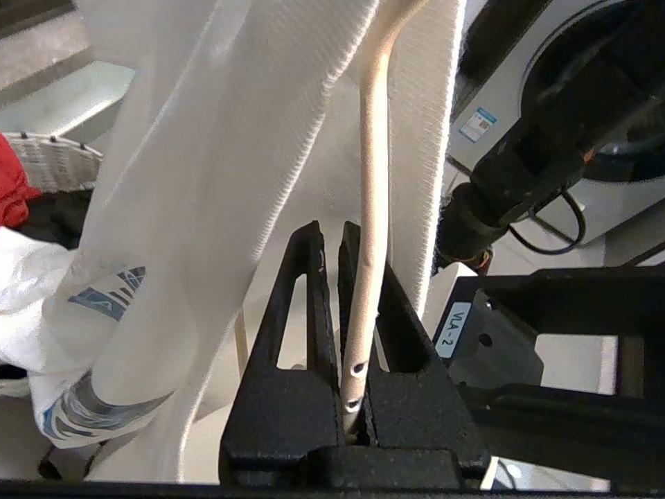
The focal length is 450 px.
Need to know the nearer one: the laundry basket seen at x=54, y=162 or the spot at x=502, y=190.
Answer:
The spot at x=502, y=190
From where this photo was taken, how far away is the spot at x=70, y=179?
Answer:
~684 millimetres
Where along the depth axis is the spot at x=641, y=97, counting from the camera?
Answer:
~411 millimetres
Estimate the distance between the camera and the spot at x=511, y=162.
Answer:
~505 millimetres
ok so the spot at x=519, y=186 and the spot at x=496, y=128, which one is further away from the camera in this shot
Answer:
The spot at x=496, y=128
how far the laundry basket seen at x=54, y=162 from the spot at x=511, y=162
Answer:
~645 millimetres
